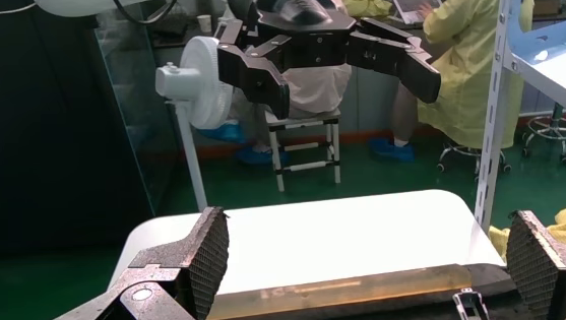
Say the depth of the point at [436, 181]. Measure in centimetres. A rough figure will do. Around 231 centimetres.
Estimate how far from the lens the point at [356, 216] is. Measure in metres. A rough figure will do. Close to 0.74 metres.
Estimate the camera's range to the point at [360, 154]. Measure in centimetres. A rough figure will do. Somewhere near 262 centimetres.
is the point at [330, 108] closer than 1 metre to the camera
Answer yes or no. no
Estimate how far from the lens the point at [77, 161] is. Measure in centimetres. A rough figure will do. That's 185 centimetres.
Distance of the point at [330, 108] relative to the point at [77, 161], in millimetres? Best guess: 1083 millimetres.
